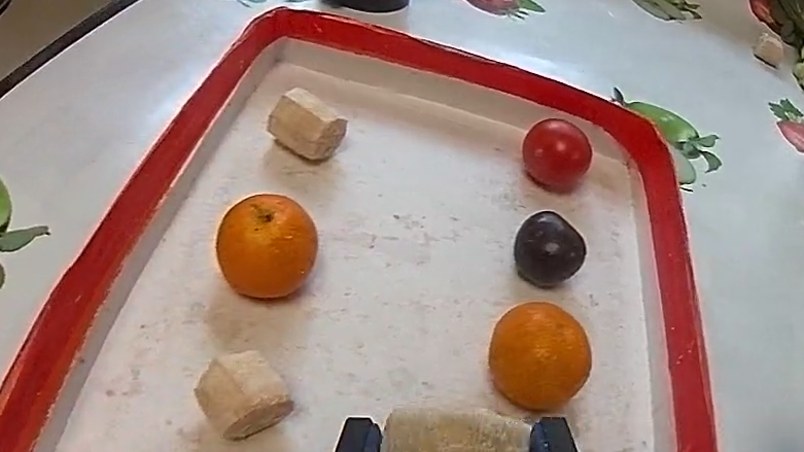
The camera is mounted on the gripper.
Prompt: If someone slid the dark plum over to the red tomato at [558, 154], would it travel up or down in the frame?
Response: up

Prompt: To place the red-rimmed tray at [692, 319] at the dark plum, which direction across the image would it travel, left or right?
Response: left

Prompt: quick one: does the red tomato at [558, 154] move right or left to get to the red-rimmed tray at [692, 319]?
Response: right

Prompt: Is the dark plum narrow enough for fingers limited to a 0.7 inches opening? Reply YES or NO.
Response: NO.

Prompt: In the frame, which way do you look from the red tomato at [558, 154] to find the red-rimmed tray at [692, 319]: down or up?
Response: down

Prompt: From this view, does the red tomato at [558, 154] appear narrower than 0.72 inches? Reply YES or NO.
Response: NO.

